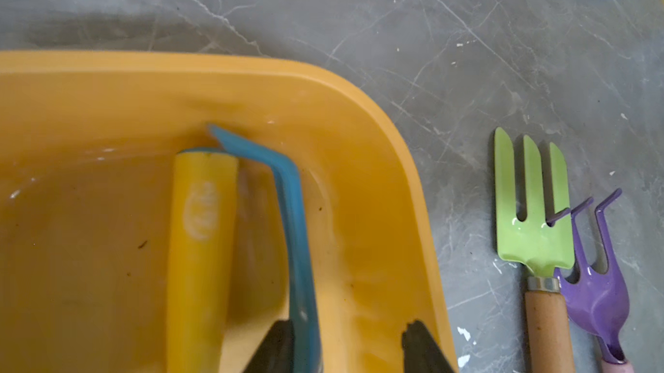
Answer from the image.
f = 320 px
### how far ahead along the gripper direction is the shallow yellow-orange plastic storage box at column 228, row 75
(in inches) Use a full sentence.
Ignoring sideways offset, the shallow yellow-orange plastic storage box at column 228, row 75 is ahead of the fingertips along the gripper's axis by 1.6 in.

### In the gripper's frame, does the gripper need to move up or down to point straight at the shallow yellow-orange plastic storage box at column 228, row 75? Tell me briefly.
Move up.

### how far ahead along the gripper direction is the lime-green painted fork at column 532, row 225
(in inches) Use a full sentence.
Ignoring sideways offset, the lime-green painted fork at column 532, row 225 is ahead of the fingertips along the gripper's axis by 4.8 in.

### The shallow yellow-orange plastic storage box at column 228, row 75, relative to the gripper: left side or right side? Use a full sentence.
The side of the gripper that the shallow yellow-orange plastic storage box at column 228, row 75 is on is the left.

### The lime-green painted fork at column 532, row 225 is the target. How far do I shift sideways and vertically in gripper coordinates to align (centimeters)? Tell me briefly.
You'd move 13.5 cm right and 5.8 cm down.

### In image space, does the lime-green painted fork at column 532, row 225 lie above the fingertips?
Yes.

